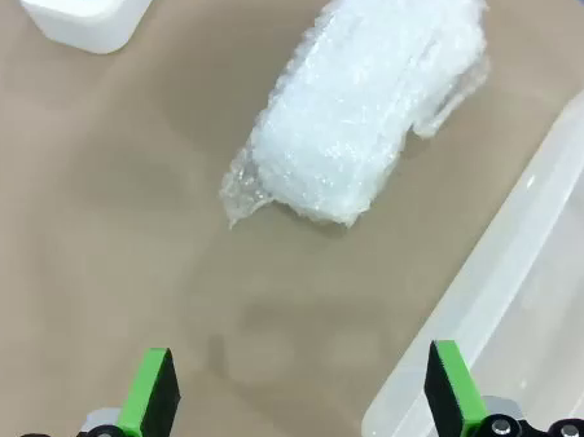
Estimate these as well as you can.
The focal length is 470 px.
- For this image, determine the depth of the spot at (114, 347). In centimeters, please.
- 24.4 cm or so.
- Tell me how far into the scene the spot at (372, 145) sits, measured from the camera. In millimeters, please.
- Maybe 200 mm.
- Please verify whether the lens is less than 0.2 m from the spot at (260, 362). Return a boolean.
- false
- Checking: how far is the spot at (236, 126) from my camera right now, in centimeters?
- It's about 27.4 cm away.
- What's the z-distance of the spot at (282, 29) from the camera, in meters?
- The depth is 0.288 m.
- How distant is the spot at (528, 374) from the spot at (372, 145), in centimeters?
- Around 19.8 cm.
